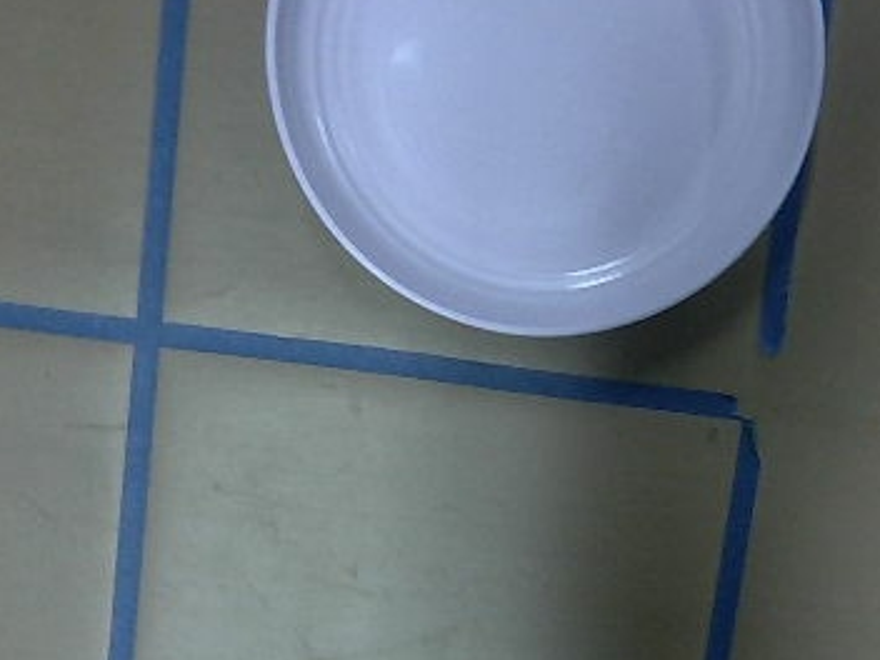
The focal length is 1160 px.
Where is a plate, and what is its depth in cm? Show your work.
Pixel: (546, 38)
Edge pixels: (268, 71), (821, 71)
Size in pixels = 821 − 268 = 553 px
Actual size ≈ 19.9 cm
Depth = focal length × actual size / size in pixels = 1160 × 19.9 / 553 = 41.7 cm
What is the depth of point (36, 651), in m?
0.468
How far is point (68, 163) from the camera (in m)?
0.439
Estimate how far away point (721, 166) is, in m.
0.439
